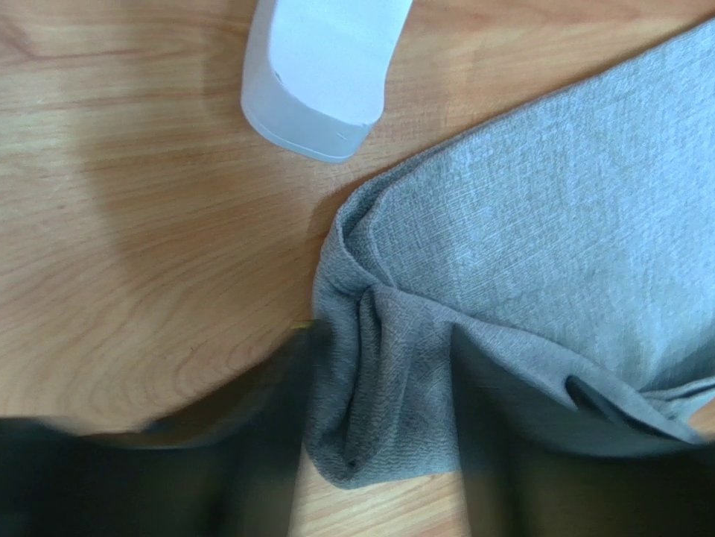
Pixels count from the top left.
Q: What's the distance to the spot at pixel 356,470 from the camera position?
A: 14.7 cm
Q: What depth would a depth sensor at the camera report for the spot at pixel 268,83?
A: 9.9 cm
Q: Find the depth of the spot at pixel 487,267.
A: 16.9 cm
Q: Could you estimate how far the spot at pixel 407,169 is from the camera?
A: 14.7 cm
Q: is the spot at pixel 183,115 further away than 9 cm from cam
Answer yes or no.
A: yes
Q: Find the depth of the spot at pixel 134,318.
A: 13.6 cm
